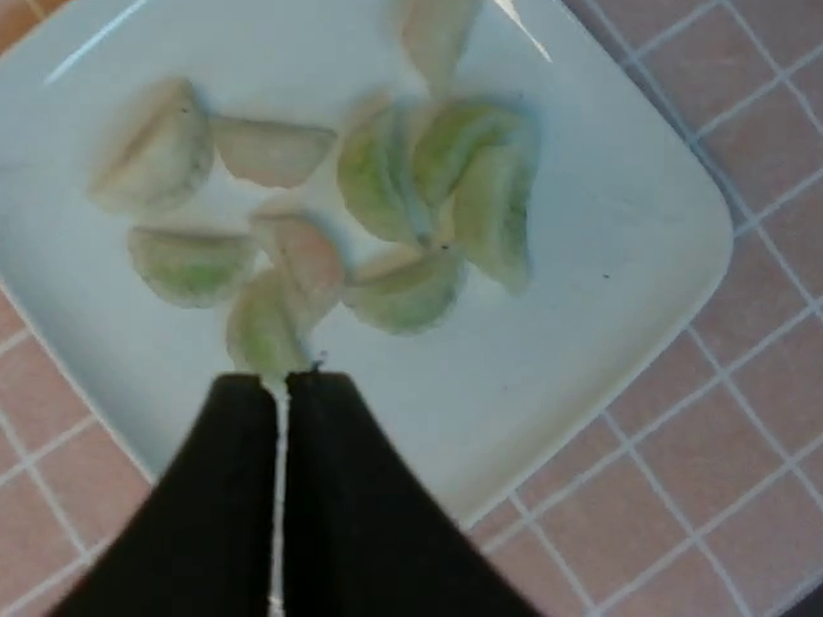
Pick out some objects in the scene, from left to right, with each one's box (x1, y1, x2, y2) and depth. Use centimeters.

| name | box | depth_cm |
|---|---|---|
| dumpling | [90, 80, 214, 217] | 42.1 |
| dumpling | [128, 228, 256, 308] | 42.2 |
| dumpling | [210, 118, 337, 189] | 43.4 |
| dumpling | [226, 269, 310, 384] | 42.1 |
| dumpling | [250, 214, 345, 336] | 42.6 |
| dumpling | [337, 105, 420, 244] | 43.3 |
| dumpling | [344, 249, 463, 335] | 42.7 |
| dumpling | [412, 100, 528, 209] | 43.4 |
| dumpling | [451, 145, 531, 295] | 42.7 |

